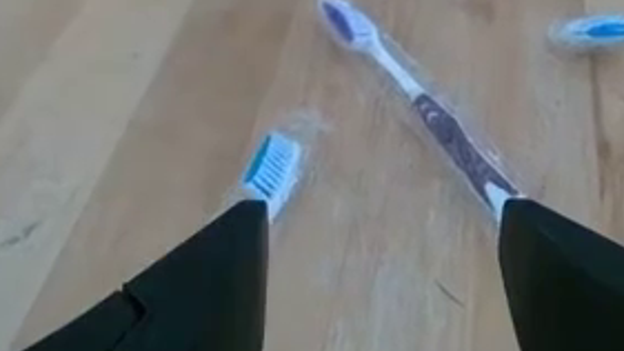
Prompt: What is the distance between the camera and the surface at 300,43, in millimeters?
Response: 321 millimetres

Prompt: In this picture, how far from the camera is the surface at 618,174, in millimeters?
Response: 291 millimetres

Prompt: What depth would a depth sensor at the camera report for the surface at 367,294, in millimeters?
Response: 248 millimetres

Prompt: Need to know if the surface at 254,65 is further from the camera than the surface at 394,236.
Response: yep

Prompt: Find the real distance, not the image one, between the surface at 52,116 and the surface at 618,174. [millimeters]
Response: 227 millimetres

